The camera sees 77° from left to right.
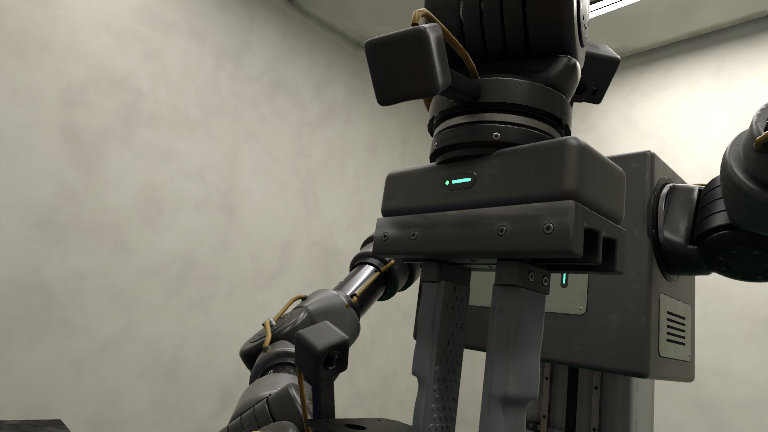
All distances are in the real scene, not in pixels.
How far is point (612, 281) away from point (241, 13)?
8.098 ft

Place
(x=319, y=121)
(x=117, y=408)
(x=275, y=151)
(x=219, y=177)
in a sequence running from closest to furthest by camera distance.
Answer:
(x=117, y=408), (x=219, y=177), (x=275, y=151), (x=319, y=121)

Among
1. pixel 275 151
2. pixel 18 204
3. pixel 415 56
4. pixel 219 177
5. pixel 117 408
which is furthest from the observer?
pixel 275 151

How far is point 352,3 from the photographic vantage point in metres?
2.67

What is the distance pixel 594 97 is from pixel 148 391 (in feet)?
7.00

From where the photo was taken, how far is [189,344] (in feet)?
7.35

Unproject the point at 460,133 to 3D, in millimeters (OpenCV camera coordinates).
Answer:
(34, -37, 219)

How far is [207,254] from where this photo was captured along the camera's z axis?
7.626ft

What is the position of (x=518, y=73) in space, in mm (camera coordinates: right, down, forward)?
(64, -68, 232)

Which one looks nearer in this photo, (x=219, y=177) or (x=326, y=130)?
(x=219, y=177)

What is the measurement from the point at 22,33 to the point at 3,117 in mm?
342

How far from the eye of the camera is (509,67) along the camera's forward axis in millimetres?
236

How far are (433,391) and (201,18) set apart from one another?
100.95 inches

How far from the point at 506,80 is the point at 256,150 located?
2448 millimetres

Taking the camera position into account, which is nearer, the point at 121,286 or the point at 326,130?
the point at 121,286

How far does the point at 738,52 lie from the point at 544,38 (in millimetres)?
2791

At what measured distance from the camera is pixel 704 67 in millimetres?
2461

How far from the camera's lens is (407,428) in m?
0.27

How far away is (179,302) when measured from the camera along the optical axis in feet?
7.29

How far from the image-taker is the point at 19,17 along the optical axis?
187.9 cm

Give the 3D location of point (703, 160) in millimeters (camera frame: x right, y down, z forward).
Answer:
(1544, -268, 2357)

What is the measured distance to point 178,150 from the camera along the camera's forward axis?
2262 millimetres

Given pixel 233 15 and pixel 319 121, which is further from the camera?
pixel 319 121
